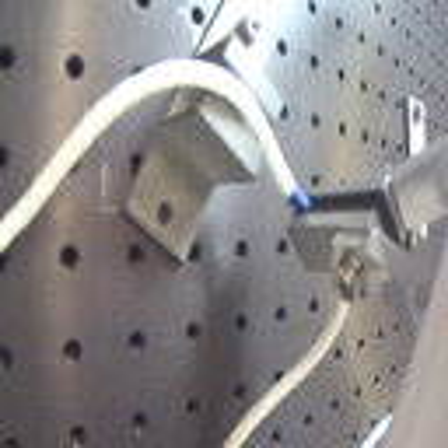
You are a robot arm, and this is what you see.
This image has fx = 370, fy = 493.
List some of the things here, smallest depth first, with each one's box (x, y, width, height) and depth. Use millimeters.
white cable: [0, 60, 298, 192]; 96 mm
perforated metal panel: [0, 0, 448, 448]; 126 mm
gray metal bracket: [126, 21, 158, 238]; 129 mm
gray metal bracket: [402, 98, 28, 154]; 262 mm

